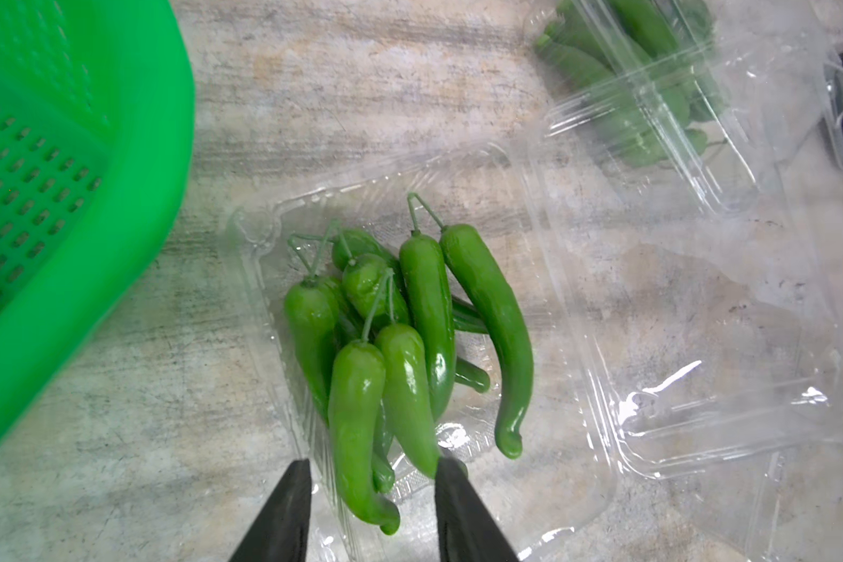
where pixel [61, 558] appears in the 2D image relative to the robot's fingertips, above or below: below
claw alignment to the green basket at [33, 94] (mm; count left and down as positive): +145, -85
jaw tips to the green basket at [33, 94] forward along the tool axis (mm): 106
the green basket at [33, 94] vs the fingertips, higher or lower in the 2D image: higher
